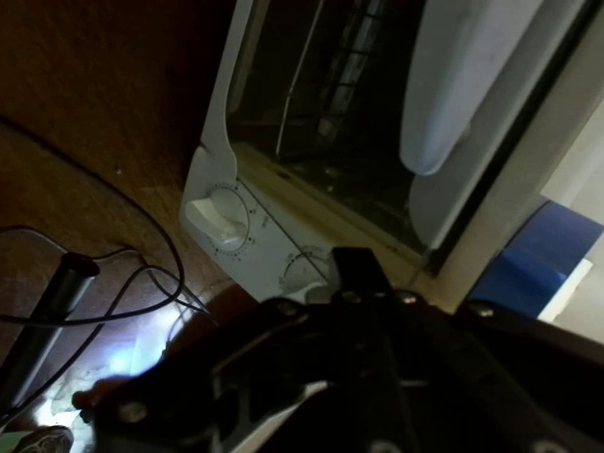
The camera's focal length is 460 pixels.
**camera to point (493, 185) longer than camera to point (214, 226)?
A) Yes
B) No**
B)

**the depth at point (111, 194)?
A) 186 millimetres
B) 286 millimetres**
B)

**Along the viewing direction, how far away is point (55, 153)?
A) 242 millimetres
B) 425 millimetres
C) 745 millimetres**
A)

**I'd like to know how much farther point (71, 249) is than point (13, 194) from where the camera is.
A) 49 millimetres
B) 80 millimetres**
A)

**Say how far point (493, 185) is from point (247, 272).
A) 147 millimetres
B) 321 millimetres
C) 67 millimetres
D) 31 millimetres**
A)

**How far from the camera would you say point (247, 272) is?
A) 281 millimetres
B) 500 millimetres**
A)

**So how far is point (111, 194) from point (55, 153)?
A) 94 millimetres
B) 50 millimetres**
B)

